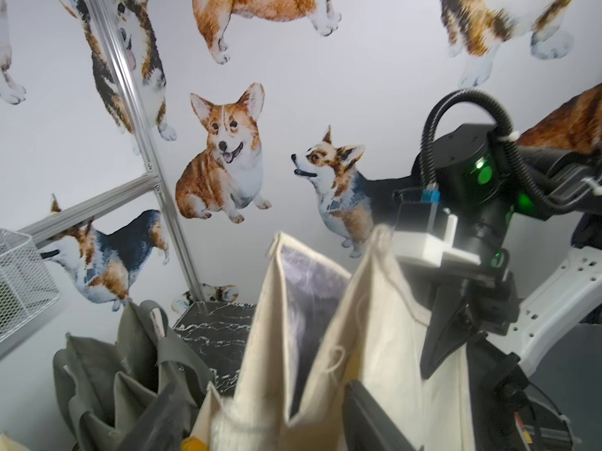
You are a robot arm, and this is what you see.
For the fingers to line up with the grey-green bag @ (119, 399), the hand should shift 6.6 inches to the left.
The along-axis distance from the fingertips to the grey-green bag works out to 5.8 inches.
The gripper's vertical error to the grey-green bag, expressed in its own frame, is 8.4 inches down.
